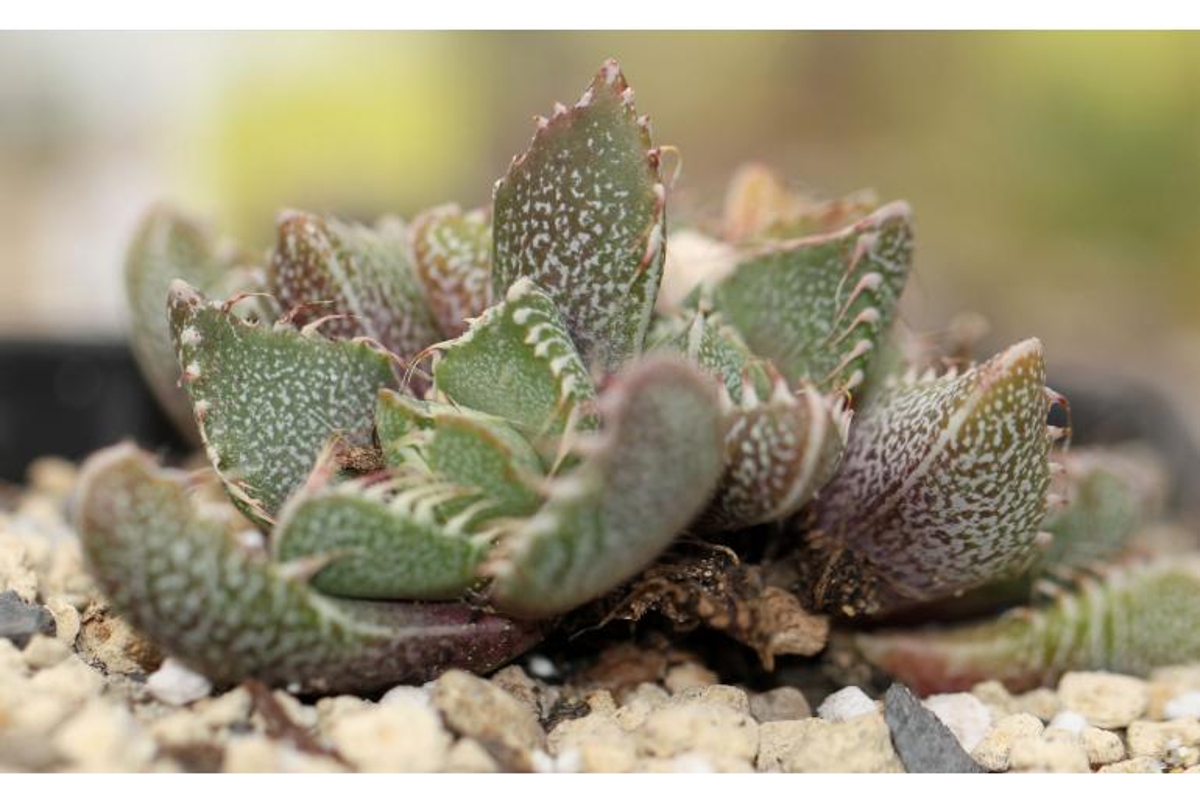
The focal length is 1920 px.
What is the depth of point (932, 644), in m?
0.15
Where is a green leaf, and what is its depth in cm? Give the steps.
Pixel: (259, 594)
Opposite edges: (78, 523), (487, 669)
Size in pixels = √((487 − 78)² + (669 − 523)²) = 434 px
Actual size ≈ 2.7 cm
Depth = focal length × actual size ÷ size in pixels = 1920 × 2.7 ÷ 434 = 11.9 cm
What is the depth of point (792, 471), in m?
0.12
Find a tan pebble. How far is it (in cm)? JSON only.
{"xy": [828, 746], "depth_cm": 12.9}
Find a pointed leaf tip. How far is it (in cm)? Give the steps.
Pixel: (586, 220)
Opposite edges: (592, 367), (602, 67)
Size in pixels = √((602 − 592)² + (367 − 67)²) = 300 px
Actual size ≈ 2.0 cm
Depth = focal length × actual size ÷ size in pixels = 1920 × 2.0 ÷ 300 = 12.8 cm
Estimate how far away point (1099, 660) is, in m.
0.15
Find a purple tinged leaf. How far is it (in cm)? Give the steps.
Pixel: (935, 490)
Opposite edges: (826, 608), (1044, 365)
Size in pixels = √((1044 − 826)² + (608 − 365)²) = 326 px
Actual size ≈ 2.3 cm
Depth = focal length × actual size ÷ size in pixels = 1920 × 2.3 ÷ 326 = 13.5 cm
